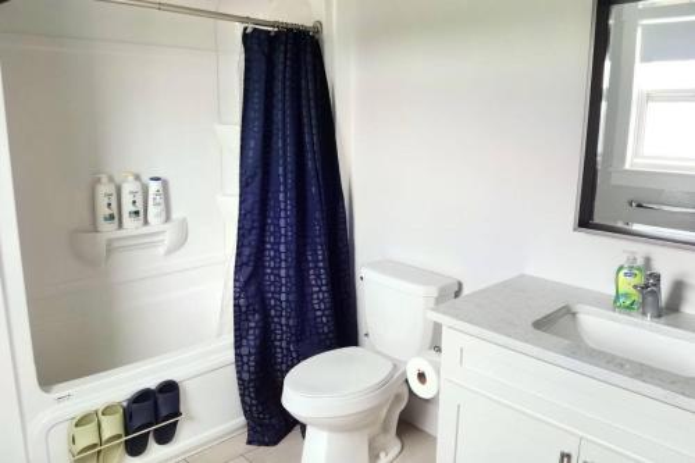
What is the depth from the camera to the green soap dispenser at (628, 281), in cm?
157.8
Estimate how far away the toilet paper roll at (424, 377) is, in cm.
192.9
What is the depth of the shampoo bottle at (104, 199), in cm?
242.0
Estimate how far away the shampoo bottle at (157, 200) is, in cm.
256.6
